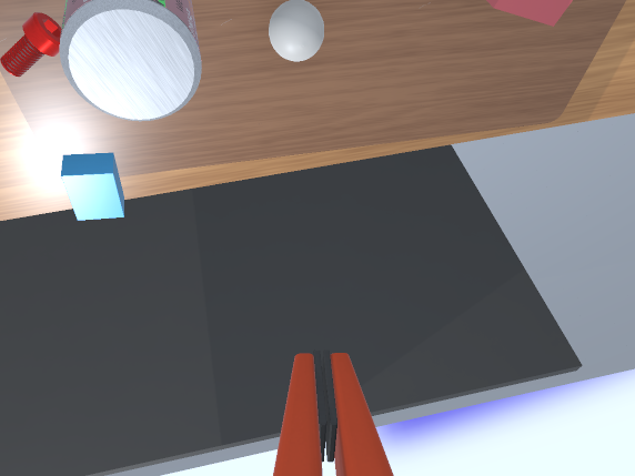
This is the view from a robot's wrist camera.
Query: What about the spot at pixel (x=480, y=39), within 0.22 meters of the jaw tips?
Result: No
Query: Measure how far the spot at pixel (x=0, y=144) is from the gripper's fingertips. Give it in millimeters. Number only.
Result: 373
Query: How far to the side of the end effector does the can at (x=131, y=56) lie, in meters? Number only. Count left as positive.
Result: +0.082
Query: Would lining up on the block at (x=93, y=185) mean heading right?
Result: No
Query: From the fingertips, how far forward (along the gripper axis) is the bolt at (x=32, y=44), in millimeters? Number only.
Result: 248
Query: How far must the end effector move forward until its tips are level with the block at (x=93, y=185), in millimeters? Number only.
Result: 279
